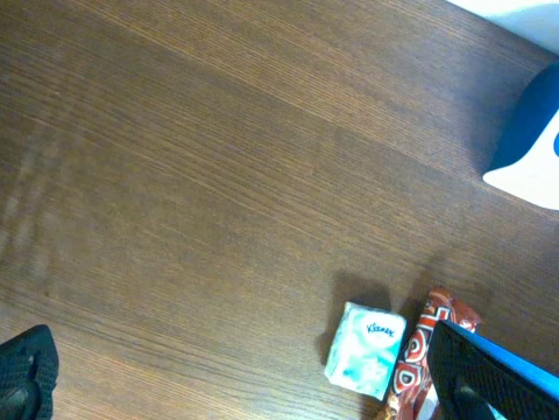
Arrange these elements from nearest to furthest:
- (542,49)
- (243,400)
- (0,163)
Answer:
1. (0,163)
2. (243,400)
3. (542,49)

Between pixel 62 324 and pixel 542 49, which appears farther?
pixel 542 49

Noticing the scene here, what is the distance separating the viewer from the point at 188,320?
1.132 feet

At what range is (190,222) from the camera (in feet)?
1.123

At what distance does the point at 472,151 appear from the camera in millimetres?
383

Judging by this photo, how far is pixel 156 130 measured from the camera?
33.4 centimetres

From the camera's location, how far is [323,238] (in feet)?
1.190

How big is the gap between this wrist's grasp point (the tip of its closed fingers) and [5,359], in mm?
52

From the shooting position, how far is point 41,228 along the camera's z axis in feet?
1.052

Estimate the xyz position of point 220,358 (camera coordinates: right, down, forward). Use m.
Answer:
(-0.056, 0.140, 0.351)

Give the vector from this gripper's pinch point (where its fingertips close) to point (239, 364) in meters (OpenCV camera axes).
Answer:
(-0.029, 0.112, 0.260)

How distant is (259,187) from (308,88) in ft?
0.337

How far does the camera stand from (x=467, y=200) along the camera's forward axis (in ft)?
1.260

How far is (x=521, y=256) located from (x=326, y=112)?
9.52 inches

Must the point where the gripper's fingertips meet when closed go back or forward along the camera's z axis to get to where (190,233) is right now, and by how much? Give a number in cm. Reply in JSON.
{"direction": "forward", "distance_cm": 24.8}

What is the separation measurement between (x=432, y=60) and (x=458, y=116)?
59mm

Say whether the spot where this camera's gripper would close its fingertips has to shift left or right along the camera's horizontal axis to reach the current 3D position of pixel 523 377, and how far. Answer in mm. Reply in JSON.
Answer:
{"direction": "right", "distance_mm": 53}

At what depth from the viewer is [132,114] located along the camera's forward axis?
0.330 meters

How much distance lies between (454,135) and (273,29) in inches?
7.90

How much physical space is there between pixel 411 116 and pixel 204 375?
314 millimetres

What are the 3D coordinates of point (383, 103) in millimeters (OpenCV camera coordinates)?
(97, -101, 367)

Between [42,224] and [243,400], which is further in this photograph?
[243,400]

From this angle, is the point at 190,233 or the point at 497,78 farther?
the point at 497,78

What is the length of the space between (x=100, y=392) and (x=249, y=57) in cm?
33.8

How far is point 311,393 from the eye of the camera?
14.44 inches

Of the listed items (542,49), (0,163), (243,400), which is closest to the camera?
(0,163)

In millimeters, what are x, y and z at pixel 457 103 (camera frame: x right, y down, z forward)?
(170, -103, 378)
